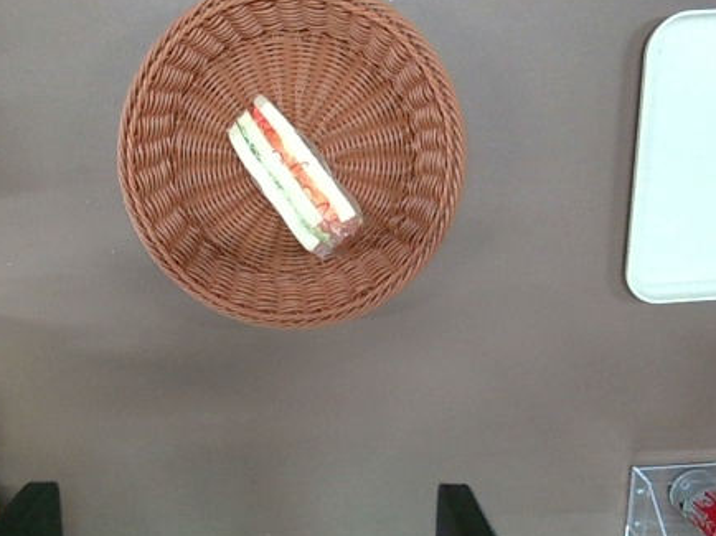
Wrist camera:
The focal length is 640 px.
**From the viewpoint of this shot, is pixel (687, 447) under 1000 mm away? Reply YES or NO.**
YES.

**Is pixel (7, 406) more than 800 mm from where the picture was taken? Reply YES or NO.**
NO.

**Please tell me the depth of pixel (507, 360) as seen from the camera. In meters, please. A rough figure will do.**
0.66 m.

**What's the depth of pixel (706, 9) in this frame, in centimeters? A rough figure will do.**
59 cm.

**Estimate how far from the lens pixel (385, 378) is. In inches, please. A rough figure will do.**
26 in.

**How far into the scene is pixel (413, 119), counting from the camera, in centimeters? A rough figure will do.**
57 cm.

